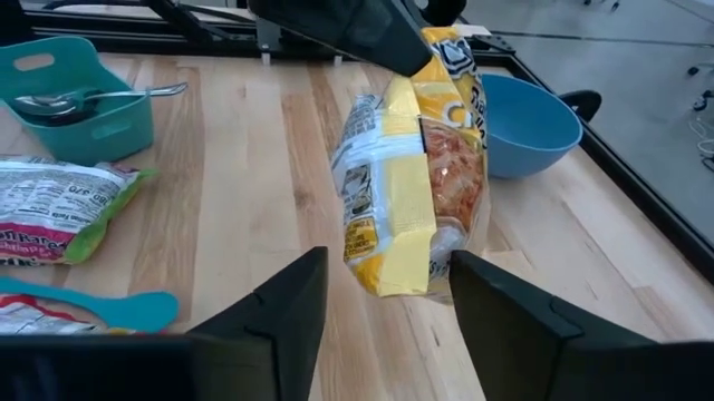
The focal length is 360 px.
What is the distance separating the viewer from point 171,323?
0.262 metres

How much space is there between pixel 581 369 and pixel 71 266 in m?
0.342

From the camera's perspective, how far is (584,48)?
3.295 metres

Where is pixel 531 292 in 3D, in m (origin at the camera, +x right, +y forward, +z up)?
(0.036, 0.075, -0.019)

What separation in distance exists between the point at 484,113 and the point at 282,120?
34.0 cm

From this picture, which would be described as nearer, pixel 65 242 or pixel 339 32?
pixel 339 32

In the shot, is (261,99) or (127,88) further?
(261,99)

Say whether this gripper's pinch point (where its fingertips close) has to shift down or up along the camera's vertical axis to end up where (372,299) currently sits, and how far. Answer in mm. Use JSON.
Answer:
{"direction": "down", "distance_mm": 61}

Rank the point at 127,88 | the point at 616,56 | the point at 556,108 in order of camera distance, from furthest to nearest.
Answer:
1. the point at 616,56
2. the point at 556,108
3. the point at 127,88

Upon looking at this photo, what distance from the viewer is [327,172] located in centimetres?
39.5

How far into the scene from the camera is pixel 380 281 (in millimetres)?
105

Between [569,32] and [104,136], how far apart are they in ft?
14.023

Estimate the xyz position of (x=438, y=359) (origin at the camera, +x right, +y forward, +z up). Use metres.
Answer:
(0.062, 0.274, -0.119)

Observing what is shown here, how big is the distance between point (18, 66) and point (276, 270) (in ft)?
1.152

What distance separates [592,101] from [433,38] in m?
0.537

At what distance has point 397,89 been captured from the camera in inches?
5.16

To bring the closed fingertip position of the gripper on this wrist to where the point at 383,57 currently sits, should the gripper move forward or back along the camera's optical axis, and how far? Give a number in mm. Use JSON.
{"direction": "forward", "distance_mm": 26}

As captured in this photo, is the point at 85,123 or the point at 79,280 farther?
the point at 85,123

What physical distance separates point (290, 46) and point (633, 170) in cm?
48.9

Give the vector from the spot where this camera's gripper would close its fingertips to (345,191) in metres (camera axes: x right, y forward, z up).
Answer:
(-0.014, 0.016, 0.023)

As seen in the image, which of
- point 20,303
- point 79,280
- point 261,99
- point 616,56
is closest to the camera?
point 20,303

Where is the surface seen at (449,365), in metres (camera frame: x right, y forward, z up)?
(0.069, 0.271, -0.123)

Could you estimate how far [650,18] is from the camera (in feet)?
13.685

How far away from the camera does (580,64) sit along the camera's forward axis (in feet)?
10.034

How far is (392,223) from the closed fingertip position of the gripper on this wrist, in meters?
0.012

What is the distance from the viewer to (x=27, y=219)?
25.3 cm

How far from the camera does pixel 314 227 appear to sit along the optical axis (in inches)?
13.44
